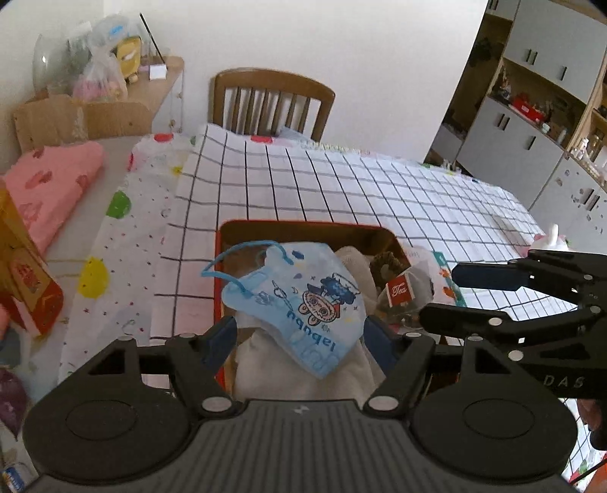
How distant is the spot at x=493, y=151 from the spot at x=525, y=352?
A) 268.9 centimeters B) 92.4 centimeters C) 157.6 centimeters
A
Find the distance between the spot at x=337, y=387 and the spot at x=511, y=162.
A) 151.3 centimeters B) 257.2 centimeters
B
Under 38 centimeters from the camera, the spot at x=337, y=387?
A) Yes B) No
A
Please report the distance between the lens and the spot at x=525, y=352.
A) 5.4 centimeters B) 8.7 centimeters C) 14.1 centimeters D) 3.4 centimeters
B
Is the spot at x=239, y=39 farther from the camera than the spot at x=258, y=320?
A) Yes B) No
A
